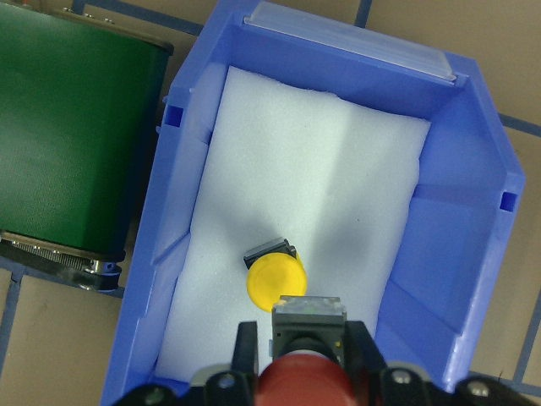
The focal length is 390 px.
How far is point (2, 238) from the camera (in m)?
0.28
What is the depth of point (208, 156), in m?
0.31
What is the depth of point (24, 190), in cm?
26.9
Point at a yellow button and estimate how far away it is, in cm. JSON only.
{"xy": [276, 274], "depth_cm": 26.8}
